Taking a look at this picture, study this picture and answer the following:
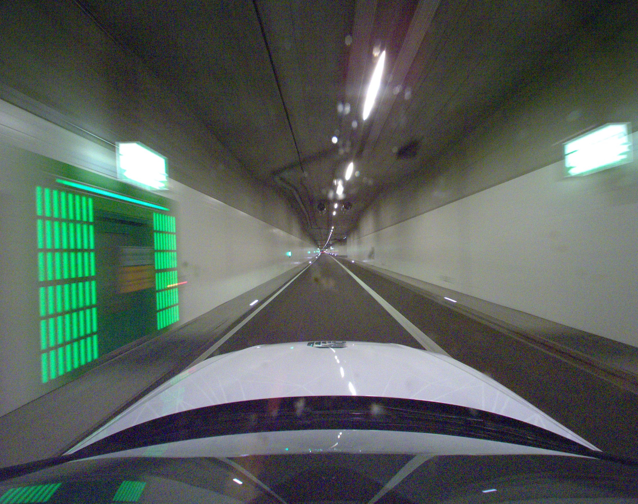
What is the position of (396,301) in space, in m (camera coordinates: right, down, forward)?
(2.14, 1.45, 6.96)

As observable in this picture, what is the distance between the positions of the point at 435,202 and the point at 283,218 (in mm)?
11393

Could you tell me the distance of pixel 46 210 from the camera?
268cm

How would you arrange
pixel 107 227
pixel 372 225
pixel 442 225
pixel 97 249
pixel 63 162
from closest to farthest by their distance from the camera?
pixel 63 162
pixel 97 249
pixel 107 227
pixel 442 225
pixel 372 225

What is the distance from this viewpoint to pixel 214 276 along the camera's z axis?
6.56 m

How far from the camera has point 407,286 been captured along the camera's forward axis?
9.50 m

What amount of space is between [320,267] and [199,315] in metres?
16.1

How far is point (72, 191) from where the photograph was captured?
115 inches

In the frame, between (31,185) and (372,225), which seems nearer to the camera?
(31,185)

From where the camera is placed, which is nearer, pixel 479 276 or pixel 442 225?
pixel 479 276

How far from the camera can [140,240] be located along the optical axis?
4088mm

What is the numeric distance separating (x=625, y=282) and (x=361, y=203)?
68.8 feet

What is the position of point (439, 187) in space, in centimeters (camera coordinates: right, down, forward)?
(440, -237, 906)

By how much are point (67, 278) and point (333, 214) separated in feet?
89.6

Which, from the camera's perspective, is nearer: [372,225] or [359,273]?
[359,273]

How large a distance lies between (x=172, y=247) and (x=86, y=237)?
172cm

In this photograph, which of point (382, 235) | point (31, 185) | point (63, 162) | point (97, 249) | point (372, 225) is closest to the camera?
point (31, 185)

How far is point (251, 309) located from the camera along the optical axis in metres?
6.34

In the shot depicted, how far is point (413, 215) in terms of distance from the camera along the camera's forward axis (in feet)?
39.0

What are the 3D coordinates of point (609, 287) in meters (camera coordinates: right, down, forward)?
(4.47, 0.57, 3.73)

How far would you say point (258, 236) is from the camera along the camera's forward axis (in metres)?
11.1

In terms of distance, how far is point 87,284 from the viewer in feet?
10.0

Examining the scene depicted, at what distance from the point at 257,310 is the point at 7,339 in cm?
424
